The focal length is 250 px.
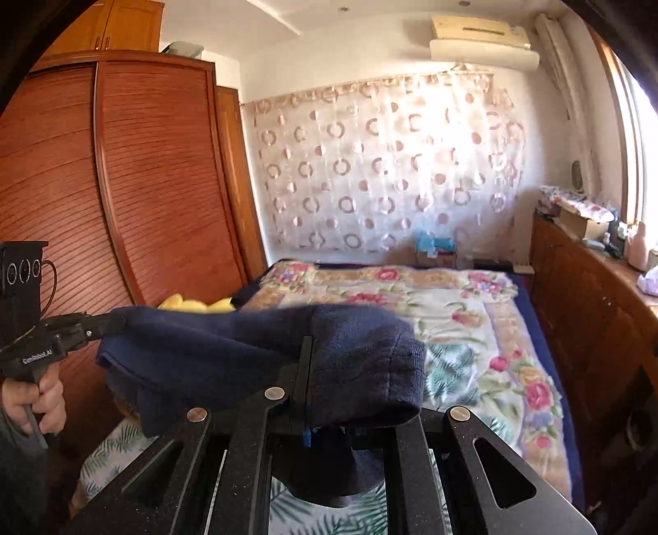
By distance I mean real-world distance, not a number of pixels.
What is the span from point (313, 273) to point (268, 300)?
13.94 inches

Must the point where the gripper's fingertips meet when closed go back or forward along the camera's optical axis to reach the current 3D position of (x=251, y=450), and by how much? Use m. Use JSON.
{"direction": "back", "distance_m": 0.074}

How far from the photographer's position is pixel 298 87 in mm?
1717

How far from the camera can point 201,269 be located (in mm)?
1165

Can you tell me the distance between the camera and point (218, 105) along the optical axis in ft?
3.571

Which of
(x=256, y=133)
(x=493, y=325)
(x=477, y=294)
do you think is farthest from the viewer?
(x=256, y=133)

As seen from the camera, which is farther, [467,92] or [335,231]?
[335,231]

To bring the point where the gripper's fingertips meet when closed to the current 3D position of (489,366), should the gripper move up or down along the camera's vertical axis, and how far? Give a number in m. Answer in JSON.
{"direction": "down", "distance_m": 0.243}

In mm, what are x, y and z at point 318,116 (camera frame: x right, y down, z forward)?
(-67, -1348, 1772)

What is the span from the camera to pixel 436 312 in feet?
3.296

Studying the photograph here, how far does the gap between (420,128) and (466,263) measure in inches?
42.28

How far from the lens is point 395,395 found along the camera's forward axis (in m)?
0.064

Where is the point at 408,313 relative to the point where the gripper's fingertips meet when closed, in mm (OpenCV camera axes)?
(347, 100, 908)

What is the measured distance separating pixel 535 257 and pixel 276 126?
2.398 meters

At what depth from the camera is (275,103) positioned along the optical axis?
1.835 metres

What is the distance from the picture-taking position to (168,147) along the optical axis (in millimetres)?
883

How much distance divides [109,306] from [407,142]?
205.9 centimetres

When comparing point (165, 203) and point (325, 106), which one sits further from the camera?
point (325, 106)

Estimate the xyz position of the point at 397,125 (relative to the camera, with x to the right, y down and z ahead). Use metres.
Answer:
(0.538, -1.172, 1.606)

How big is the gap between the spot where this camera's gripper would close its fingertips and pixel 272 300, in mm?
1153

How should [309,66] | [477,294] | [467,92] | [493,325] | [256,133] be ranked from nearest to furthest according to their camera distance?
[493,325]
[477,294]
[467,92]
[309,66]
[256,133]

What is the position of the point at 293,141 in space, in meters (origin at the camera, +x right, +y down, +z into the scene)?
(-0.286, -1.195, 1.943)

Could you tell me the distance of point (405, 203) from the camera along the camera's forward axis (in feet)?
6.125

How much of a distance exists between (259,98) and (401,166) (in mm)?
1455

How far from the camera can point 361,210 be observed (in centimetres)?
201.7

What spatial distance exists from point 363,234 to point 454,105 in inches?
52.07

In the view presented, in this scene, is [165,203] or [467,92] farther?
[467,92]
